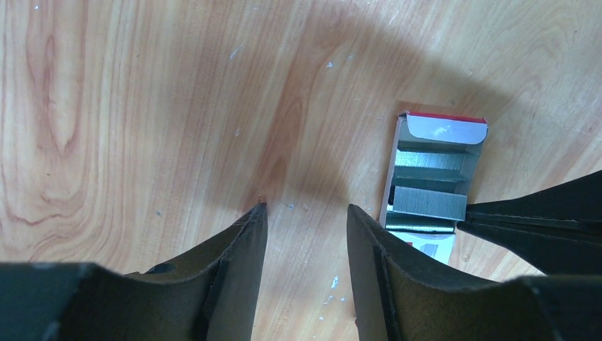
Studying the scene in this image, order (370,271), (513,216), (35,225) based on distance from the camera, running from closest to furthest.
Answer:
(370,271) → (513,216) → (35,225)

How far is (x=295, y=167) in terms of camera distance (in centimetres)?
14.6

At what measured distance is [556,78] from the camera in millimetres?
140

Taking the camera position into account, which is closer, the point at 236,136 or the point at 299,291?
the point at 236,136

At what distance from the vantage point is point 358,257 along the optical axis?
0.108 m

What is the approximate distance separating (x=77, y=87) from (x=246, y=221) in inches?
3.59

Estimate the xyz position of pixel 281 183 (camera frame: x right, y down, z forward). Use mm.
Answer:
(-12, 5, 149)

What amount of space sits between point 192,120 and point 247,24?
0.047m

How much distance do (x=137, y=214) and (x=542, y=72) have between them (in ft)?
0.661

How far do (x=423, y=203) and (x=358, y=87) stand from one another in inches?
2.48

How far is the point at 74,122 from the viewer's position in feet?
0.429

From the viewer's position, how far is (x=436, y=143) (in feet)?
0.461

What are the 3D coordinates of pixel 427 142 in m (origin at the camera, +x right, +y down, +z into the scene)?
(0.055, -0.014, 0.140)

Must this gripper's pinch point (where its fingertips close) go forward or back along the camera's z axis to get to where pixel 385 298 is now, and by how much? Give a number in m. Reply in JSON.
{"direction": "back", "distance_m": 0.075}

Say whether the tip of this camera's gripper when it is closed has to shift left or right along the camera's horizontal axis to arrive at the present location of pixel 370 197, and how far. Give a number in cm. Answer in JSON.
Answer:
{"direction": "right", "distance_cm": 3.3}

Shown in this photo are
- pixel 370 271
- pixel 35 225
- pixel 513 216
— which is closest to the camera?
pixel 370 271

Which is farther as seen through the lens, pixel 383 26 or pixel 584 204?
pixel 383 26

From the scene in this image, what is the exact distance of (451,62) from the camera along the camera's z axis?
13.4 cm

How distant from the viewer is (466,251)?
172 mm

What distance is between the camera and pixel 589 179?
0.302 ft

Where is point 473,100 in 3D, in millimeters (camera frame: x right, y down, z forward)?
(77, -34, 141)

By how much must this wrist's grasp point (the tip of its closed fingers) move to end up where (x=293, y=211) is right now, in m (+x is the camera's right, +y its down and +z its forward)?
(-0.005, 0.002, 0.005)

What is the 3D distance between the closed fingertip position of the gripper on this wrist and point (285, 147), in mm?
31

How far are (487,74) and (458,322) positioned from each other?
0.416ft

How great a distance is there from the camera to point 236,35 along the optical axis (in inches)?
4.87

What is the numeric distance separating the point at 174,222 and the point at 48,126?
0.220ft

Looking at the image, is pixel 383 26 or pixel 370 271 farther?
pixel 383 26
